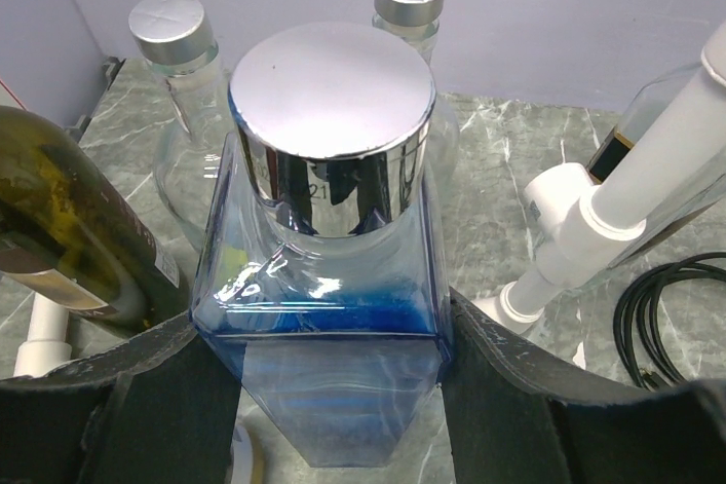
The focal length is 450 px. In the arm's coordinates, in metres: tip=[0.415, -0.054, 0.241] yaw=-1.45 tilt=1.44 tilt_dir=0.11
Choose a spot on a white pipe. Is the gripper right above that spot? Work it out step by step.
White pipe: pixel (44, 350)
Spot straight below the gripper: (347, 292)
Gap right in the picture ≈ -0.226 m
Gap up in the picture ≈ 0.037 m (measured parallel to the ground, though from here the point appears below the landing spot)
Picture right, in the arm's axes = (cos(yaw), sin(yaw)) = (cos(-1.45), sin(-1.45)) = (0.121, -0.993)
Picture up, in the arm's axes = (-sin(yaw), cos(yaw)) = (0.993, 0.121)
Move = gap right × picture right + gap up × picture up = -0.226 × (0.121, -0.993) + 0.037 × (0.993, 0.121) = (0.009, 0.229) m
Goal = tip + move = (0.415, -0.054) + (0.009, 0.229) = (0.424, 0.175) m
Distance to move = √(0.009² + 0.229²) = 0.229 m
Lined up (within 0.02 m)? 0.229 ≥ 0.02, so no
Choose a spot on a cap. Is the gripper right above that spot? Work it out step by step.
Cap: pixel (172, 31)
Spot straight below the gripper: (347, 292)
Gap right in the picture ≈ -0.078 m
Gap up in the picture ≈ 0.110 m
Picture right, in the arm's axes = (cos(yaw), sin(yaw)) = (cos(-1.45), sin(-1.45)) = (0.121, -0.993)
Picture up, in the arm's axes = (-sin(yaw), cos(yaw)) = (0.993, 0.121)
Move = gap right × picture right + gap up × picture up = -0.078 × (0.121, -0.993) + 0.110 × (0.993, 0.121) = (0.100, 0.091) m
Goal = tip + move = (0.415, -0.054) + (0.100, 0.091) = (0.515, 0.037) m
Distance to move = √(0.100² + 0.091²) = 0.135 m
Lined up (within 0.02 m)? 0.135 ≥ 0.02, so no
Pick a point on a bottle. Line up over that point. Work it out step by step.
Bottle: pixel (29, 209)
Spot straight below the gripper: (347, 292)
Gap right in the picture ≈ -0.153 m
Gap up in the picture ≈ 0.058 m
Picture right, in the arm's axes = (cos(yaw), sin(yaw)) = (cos(-1.45), sin(-1.45)) = (0.121, -0.993)
Picture up, in the arm's axes = (-sin(yaw), cos(yaw)) = (0.993, 0.121)
Move = gap right × picture right + gap up × picture up = -0.153 × (0.121, -0.993) + 0.058 × (0.993, 0.121) = (0.039, 0.159) m
Goal = tip + move = (0.415, -0.054) + (0.039, 0.159) = (0.454, 0.105) m
Distance to move = √(0.039² + 0.159²) = 0.164 m
Lined up already (within 0.02 m)? 0.164 ≥ 0.02, so no
